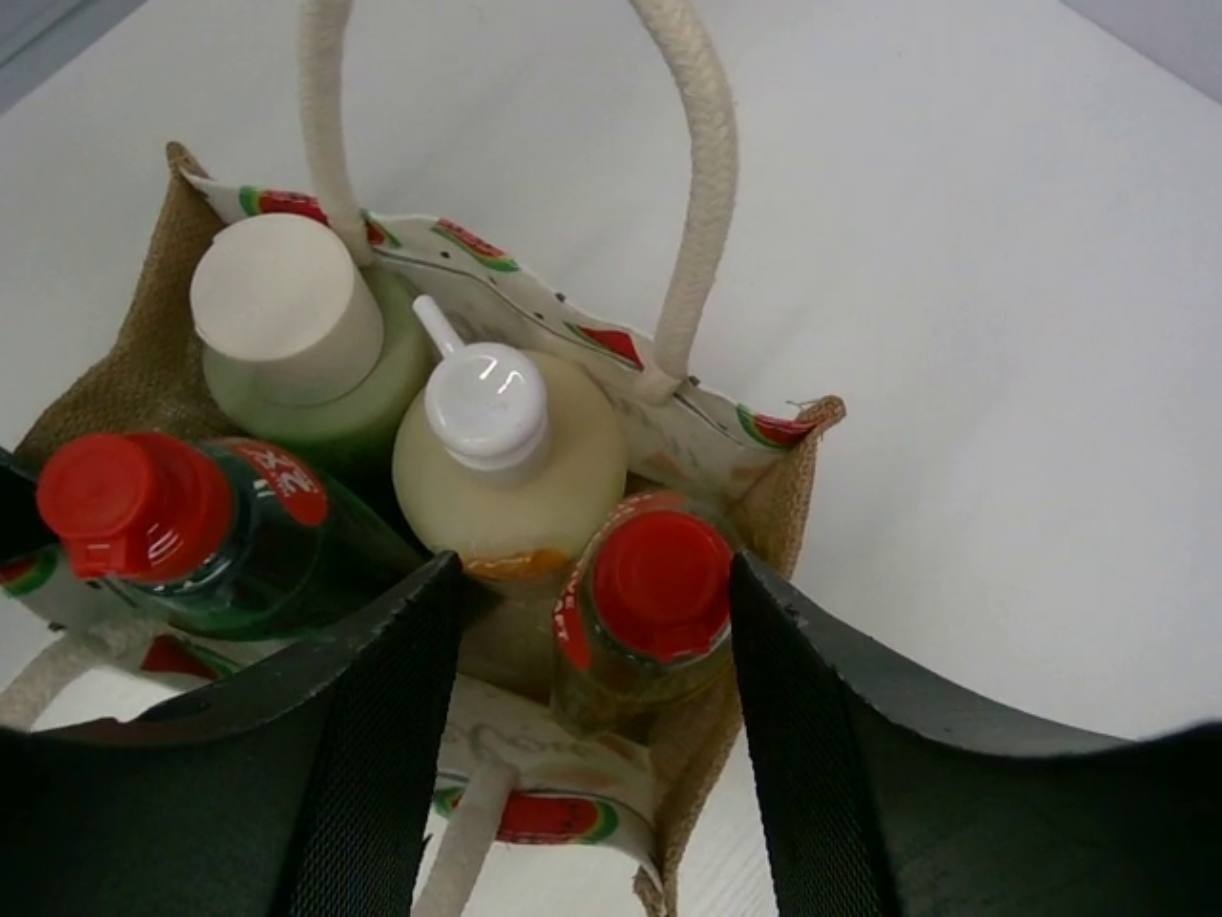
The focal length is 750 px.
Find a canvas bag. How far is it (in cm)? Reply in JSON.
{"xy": [697, 440], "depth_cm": 24.4}
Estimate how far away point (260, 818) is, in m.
0.061
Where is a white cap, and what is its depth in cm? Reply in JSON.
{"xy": [281, 300], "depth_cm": 20.8}
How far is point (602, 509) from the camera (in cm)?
24.1
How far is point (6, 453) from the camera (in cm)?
19.2
